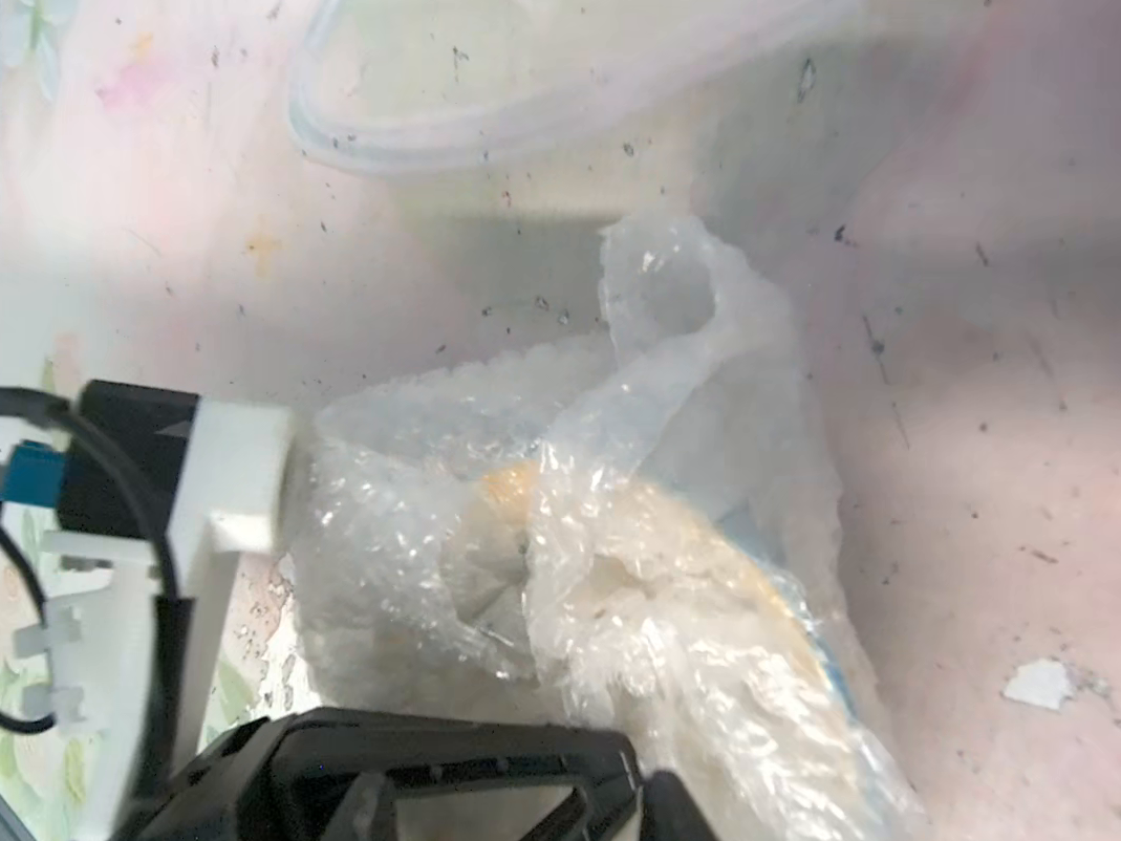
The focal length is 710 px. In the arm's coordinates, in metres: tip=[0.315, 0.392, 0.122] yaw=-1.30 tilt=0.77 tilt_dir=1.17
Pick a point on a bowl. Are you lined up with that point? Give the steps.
Bowl: pixel (680, 587)
Where the gripper would land if it went straight down: (750, 595)
Error right in the image ≈ 0.005 m (measured in the arm's xy plane; from this camera angle, the point appears left of the landing spot)
Error up in the image ≈ 0.015 m
Image right, in the arm's axes = (cos(yaw), sin(yaw)) = (cos(-1.30), sin(-1.30)) = (0.267, -0.964)
Image up, in the arm's axes = (-sin(yaw), cos(yaw)) = (0.964, 0.267)
Move = error right · image right + error up · image up = 0.005 · (0.267, -0.964) + 0.015 · (0.964, 0.267) = (0.016, -0.001) m
Target = tip + move = (0.315, 0.392) + (0.016, -0.001) = (0.331, 0.391) m
Distance to move = √(0.016² + (-0.001)²) = 0.016 m
Lined up (within 0.02 m)? 0.016 < 0.02, so yes
